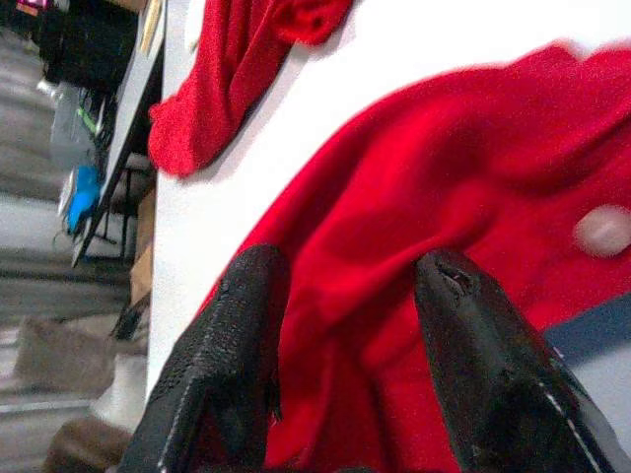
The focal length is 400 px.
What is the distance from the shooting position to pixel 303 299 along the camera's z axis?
0.115 metres

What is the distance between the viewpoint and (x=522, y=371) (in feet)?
0.192

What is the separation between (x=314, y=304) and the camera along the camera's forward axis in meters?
0.115

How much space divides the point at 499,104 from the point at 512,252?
0.038 m

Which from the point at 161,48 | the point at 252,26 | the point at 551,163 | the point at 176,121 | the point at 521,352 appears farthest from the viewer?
the point at 161,48

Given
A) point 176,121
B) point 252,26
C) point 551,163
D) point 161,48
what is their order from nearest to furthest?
point 551,163 < point 252,26 < point 176,121 < point 161,48

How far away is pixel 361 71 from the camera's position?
25.7 cm

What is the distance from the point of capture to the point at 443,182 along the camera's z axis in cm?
10.1

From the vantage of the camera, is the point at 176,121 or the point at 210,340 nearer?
the point at 210,340

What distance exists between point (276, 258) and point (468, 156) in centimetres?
5.4

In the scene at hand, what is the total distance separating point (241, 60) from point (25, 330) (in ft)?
3.417

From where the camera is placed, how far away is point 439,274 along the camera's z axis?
3.29 inches

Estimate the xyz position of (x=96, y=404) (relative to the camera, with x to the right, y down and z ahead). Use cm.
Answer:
(-68.0, 52.3, 122.8)

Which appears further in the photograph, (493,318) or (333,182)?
(333,182)

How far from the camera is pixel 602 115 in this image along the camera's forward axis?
8.9cm

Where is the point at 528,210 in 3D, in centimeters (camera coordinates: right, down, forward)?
(5.4, -0.6, 10.1)

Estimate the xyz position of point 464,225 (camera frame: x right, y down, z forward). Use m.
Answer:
(0.038, -0.003, 0.103)

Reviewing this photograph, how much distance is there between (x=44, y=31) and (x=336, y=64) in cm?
117.4

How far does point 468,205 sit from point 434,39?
14.5 centimetres

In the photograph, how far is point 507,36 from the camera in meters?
0.172

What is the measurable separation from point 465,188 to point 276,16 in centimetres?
27.4

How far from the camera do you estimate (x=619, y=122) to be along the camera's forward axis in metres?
0.086

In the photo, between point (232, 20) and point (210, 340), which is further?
point (232, 20)
